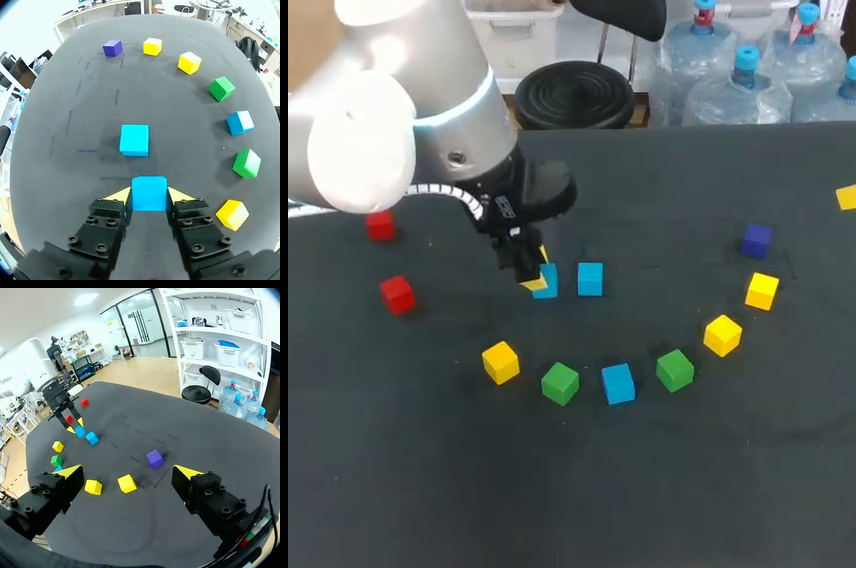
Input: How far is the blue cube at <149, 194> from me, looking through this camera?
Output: 9.9 centimetres
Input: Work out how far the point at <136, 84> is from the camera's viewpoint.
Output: 19.2 centimetres
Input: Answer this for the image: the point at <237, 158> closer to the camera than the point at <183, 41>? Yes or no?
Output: Yes
